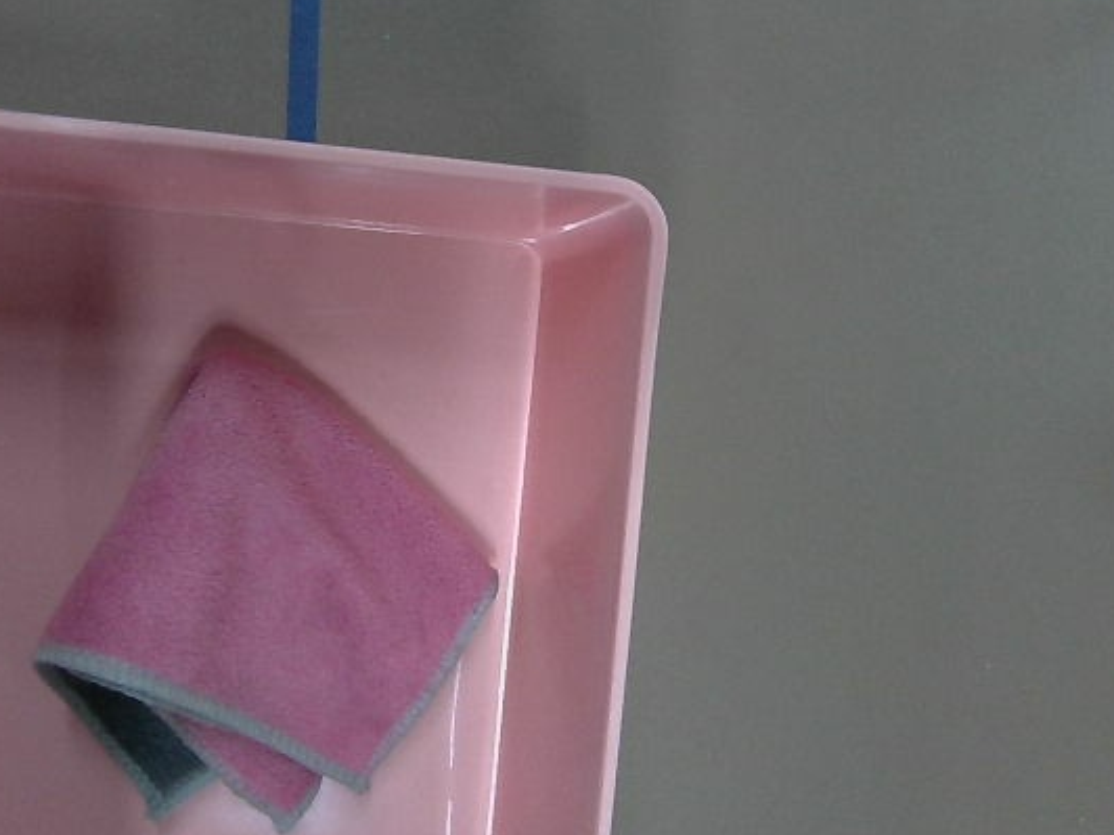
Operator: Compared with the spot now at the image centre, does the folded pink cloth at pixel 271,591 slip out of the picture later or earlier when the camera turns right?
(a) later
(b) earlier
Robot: b
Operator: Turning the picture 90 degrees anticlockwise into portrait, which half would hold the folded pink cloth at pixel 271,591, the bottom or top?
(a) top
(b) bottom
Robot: b
